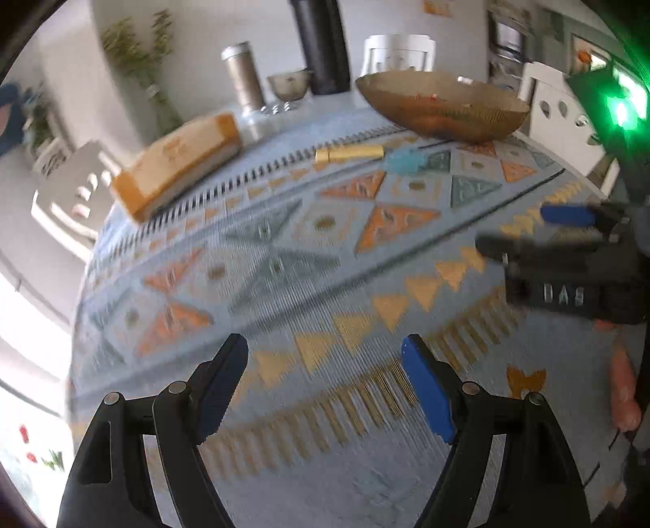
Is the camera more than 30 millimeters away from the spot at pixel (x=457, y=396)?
yes

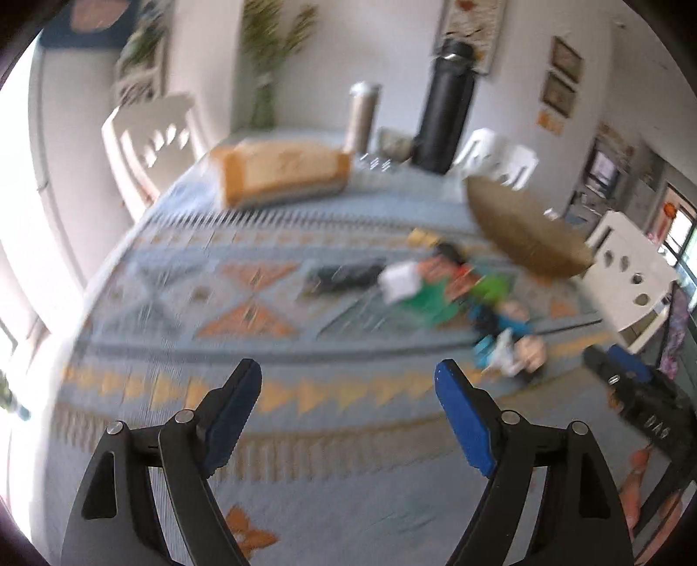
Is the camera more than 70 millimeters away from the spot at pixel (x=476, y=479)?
yes

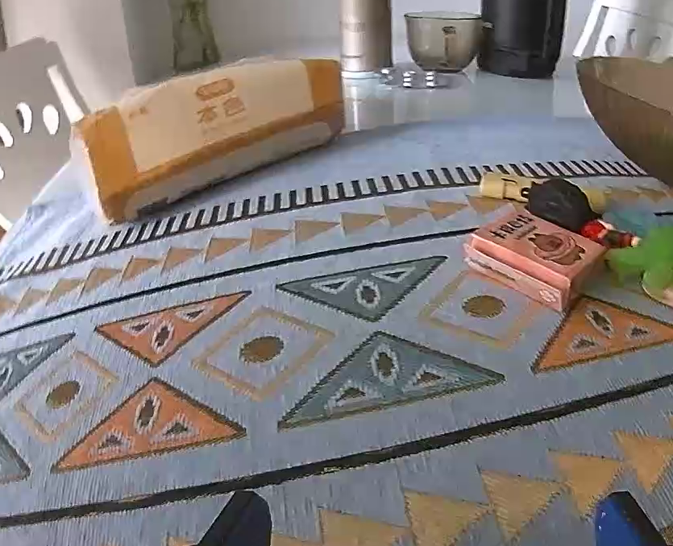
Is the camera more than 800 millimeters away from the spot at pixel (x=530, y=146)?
no

